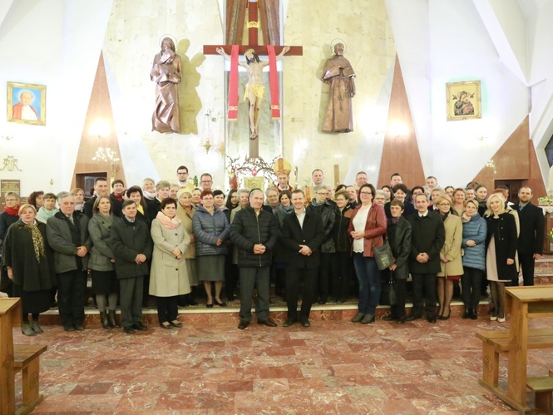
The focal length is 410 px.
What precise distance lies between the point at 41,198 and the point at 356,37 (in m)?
9.02

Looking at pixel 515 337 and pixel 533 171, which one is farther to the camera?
pixel 533 171

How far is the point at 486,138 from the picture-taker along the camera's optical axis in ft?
36.4

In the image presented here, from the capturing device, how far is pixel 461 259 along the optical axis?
5020mm

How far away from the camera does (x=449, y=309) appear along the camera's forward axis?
495 centimetres

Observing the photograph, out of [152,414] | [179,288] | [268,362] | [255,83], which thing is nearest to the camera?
[152,414]

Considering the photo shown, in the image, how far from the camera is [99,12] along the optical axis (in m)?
11.3

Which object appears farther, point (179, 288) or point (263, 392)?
point (179, 288)

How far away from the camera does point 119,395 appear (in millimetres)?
2943

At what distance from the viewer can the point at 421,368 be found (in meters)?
3.39

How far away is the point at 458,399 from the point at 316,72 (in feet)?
31.4

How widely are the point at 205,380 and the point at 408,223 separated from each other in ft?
9.50

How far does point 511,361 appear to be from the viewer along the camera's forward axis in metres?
2.80

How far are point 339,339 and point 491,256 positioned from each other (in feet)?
7.14

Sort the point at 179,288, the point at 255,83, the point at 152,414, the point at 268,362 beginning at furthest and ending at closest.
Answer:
1. the point at 255,83
2. the point at 179,288
3. the point at 268,362
4. the point at 152,414

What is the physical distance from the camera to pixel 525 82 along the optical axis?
10737 mm

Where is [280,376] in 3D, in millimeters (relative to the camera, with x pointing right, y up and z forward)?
(33, -1344, 3242)

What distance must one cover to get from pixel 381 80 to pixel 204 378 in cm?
1004

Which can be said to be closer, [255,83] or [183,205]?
[183,205]

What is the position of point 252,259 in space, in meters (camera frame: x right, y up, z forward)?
(-0.27, -0.59, 4.64)

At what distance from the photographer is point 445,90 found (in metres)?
11.4

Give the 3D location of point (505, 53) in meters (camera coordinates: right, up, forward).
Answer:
(6.08, 4.09, 10.81)

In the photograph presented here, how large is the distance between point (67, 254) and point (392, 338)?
3.60m
